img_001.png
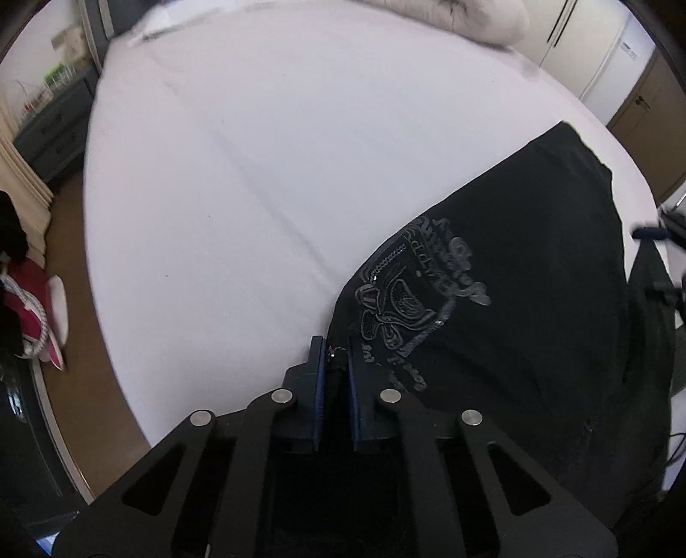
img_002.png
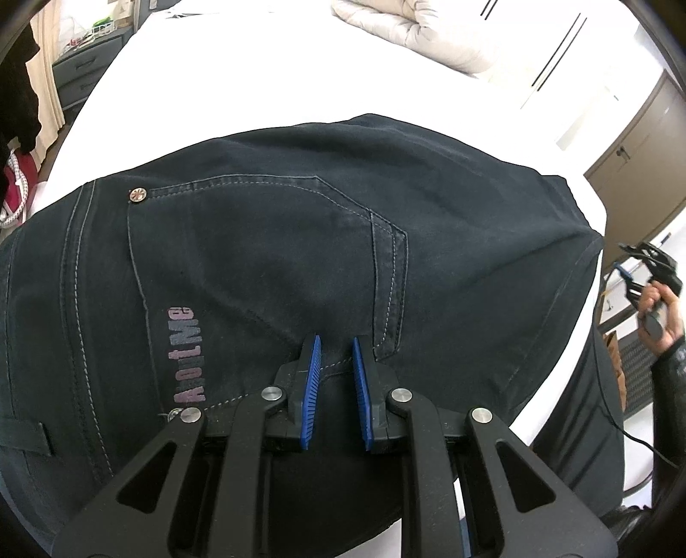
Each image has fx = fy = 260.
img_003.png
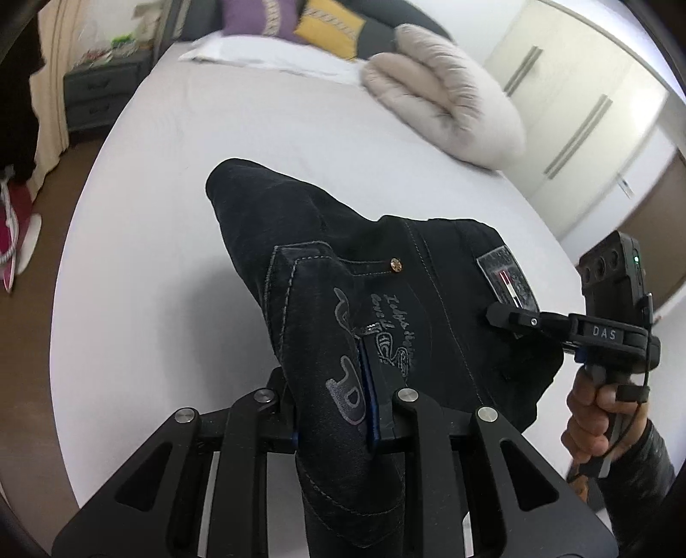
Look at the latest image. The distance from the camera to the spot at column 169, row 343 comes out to 0.208 meters.
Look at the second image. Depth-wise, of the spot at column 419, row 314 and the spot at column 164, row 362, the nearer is the spot at column 164, row 362.
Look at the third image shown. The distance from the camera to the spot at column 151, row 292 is 0.227 meters.
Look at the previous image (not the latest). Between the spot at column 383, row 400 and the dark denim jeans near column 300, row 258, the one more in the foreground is the spot at column 383, row 400.
